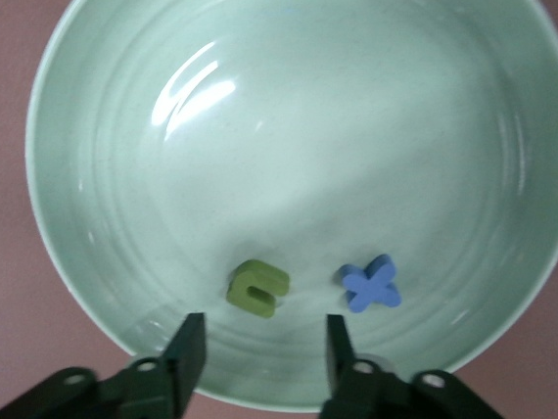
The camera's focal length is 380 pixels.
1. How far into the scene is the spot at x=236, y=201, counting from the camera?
16.3 centimeters
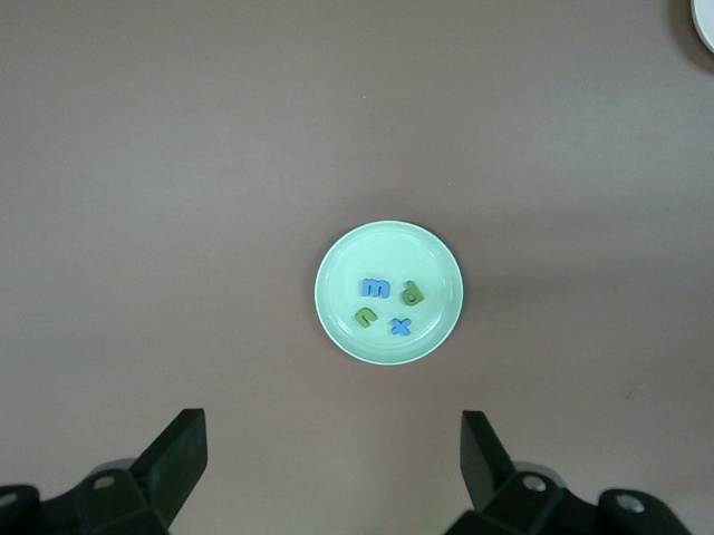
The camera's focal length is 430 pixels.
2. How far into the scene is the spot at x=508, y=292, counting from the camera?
60.9 centimeters
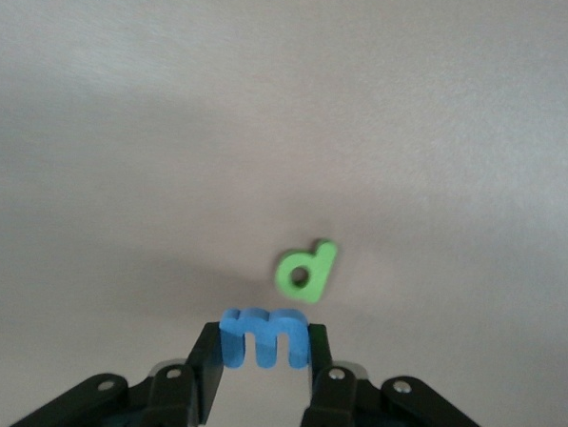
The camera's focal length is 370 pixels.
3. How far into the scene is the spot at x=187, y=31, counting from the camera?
16.8 centimeters
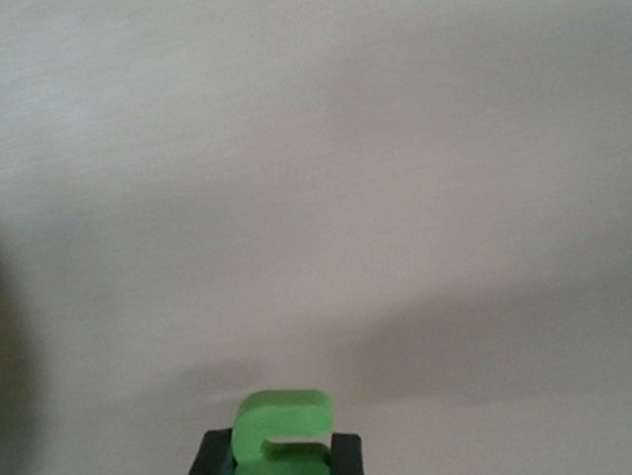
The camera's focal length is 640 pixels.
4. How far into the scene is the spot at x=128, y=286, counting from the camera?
20.1 centimeters
